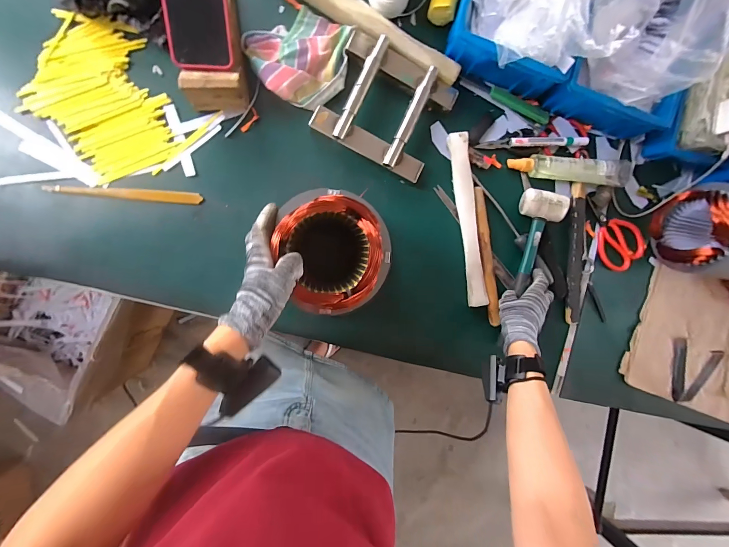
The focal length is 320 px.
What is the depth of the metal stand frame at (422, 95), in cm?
53.3
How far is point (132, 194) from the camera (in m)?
0.48
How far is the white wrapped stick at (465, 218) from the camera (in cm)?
57.0
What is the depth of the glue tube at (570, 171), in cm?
58.8
